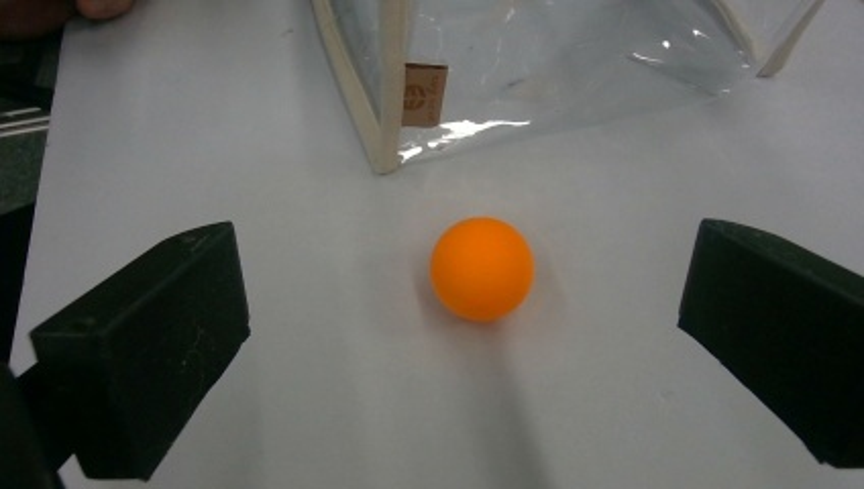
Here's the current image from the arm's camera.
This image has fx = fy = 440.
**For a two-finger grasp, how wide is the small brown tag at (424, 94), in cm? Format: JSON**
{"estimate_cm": 1.6}

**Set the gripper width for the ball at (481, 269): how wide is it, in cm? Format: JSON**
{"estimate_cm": 3.9}

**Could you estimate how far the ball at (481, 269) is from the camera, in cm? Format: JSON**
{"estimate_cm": 16.1}

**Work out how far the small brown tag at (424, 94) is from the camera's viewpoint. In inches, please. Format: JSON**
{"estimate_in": 7.3}

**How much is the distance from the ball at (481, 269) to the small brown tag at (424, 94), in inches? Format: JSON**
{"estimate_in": 3.1}

